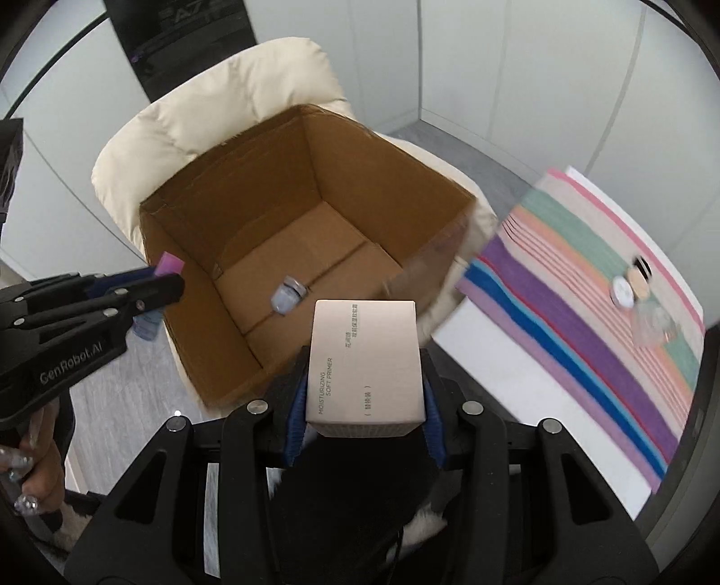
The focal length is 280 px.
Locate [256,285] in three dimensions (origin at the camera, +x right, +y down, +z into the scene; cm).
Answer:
(-17.5, 0.1, 44.3)

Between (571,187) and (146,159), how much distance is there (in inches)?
32.23

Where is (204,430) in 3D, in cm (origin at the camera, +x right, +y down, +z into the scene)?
(-4.7, 4.4, 6.5)

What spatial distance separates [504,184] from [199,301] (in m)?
1.186

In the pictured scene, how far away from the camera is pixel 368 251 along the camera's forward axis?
451 millimetres

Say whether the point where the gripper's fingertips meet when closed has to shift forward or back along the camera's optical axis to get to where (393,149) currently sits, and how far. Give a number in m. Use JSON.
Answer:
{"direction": "forward", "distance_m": 0.133}

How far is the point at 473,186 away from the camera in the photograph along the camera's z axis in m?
0.366

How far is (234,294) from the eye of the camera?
17.21 inches

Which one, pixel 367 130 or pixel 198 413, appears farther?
pixel 198 413

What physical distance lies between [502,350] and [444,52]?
1238mm

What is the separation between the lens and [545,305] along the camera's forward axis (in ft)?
1.113

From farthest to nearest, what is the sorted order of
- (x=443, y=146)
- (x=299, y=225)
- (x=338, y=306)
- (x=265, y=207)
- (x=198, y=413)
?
(x=443, y=146) → (x=198, y=413) → (x=299, y=225) → (x=265, y=207) → (x=338, y=306)

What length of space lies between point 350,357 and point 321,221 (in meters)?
0.422

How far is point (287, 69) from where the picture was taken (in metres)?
0.390

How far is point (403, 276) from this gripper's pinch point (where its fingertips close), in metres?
0.093

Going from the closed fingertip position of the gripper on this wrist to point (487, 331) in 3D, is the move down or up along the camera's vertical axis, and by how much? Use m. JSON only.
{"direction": "down", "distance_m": 0.026}

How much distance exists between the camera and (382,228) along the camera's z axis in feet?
1.318

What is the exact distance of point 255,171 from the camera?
1.225ft

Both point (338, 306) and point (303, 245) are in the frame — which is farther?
point (303, 245)

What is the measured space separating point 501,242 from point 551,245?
0.340 feet

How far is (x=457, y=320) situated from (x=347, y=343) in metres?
0.279

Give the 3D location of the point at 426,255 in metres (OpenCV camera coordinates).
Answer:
(0.051, -0.022, 0.210)

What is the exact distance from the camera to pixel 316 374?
0.316ft

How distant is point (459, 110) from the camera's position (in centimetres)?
106.2

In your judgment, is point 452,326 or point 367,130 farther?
point 452,326

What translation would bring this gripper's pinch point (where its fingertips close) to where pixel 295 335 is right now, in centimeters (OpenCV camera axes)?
(-9.7, 3.8, 26.7)

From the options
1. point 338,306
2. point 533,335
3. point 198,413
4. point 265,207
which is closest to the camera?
point 338,306
